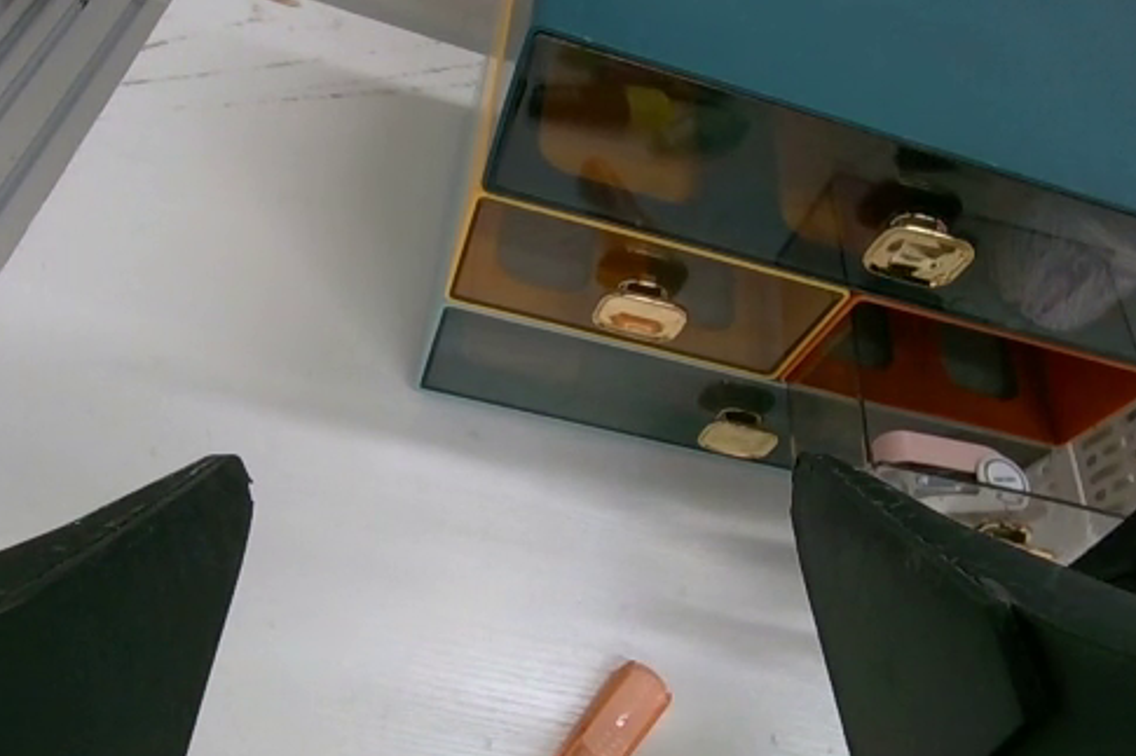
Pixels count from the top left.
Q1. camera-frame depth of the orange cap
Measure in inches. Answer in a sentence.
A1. In this image, the depth of the orange cap is roughly 16.2 inches.

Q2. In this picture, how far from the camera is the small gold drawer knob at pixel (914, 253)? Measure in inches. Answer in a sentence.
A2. The depth of the small gold drawer knob at pixel (914, 253) is 13.7 inches.

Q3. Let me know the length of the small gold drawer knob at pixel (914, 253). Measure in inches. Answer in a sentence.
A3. The estimate for the length of the small gold drawer knob at pixel (914, 253) is 1.5 inches.

